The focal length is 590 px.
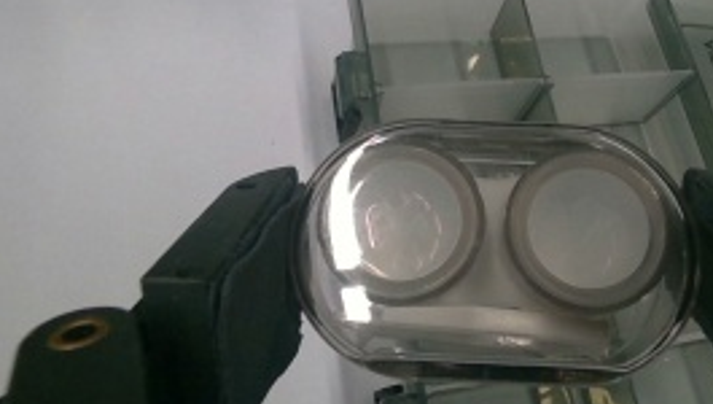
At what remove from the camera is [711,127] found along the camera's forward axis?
0.20 m

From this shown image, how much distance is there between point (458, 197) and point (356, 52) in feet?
0.44

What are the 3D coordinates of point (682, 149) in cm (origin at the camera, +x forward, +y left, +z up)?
(23.6, -14.1, 2.2)

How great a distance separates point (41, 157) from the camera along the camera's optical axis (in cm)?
22.6

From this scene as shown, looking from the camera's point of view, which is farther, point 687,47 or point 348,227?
point 687,47

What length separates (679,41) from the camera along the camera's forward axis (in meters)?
0.22

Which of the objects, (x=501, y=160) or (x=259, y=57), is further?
(x=259, y=57)

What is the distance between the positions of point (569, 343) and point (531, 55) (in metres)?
0.16

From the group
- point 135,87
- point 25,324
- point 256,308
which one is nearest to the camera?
point 256,308

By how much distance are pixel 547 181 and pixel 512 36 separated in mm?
164

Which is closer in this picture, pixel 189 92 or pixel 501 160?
pixel 501 160

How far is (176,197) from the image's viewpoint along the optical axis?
224mm

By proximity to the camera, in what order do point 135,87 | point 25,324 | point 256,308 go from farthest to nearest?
point 135,87, point 25,324, point 256,308

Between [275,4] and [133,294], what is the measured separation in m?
0.13

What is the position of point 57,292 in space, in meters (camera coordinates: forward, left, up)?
(0.210, 0.097, -0.029)

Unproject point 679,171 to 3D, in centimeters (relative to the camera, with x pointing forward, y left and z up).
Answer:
(23.9, -14.1, 1.3)

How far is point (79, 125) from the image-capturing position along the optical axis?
23.1 centimetres

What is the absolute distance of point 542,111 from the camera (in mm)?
209

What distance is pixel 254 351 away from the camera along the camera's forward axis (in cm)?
7.8

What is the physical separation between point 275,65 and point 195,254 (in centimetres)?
18.5

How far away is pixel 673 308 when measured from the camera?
7.9cm

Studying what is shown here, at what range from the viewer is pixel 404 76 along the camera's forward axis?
9.75 inches

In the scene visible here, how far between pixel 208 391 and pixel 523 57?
18.8cm
